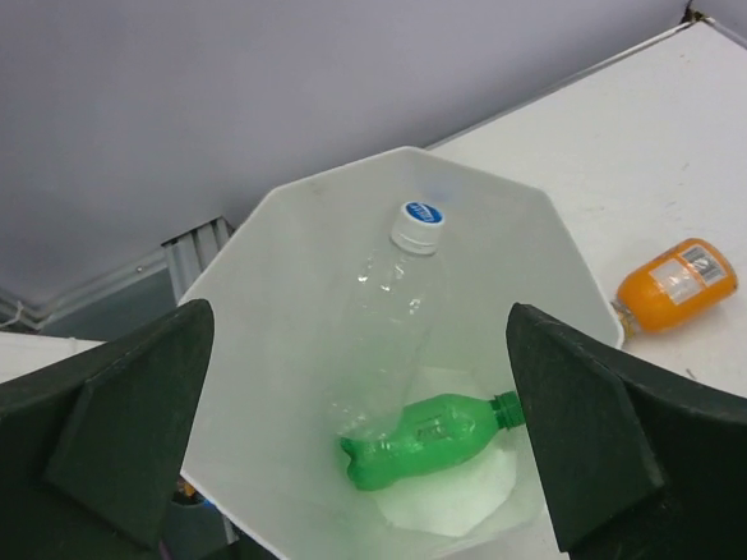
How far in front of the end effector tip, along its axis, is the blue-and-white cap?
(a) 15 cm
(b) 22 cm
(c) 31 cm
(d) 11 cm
a
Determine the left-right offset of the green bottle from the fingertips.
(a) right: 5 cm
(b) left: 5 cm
a
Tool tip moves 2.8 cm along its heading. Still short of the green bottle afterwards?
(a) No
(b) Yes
b
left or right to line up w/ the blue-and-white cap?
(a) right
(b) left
a
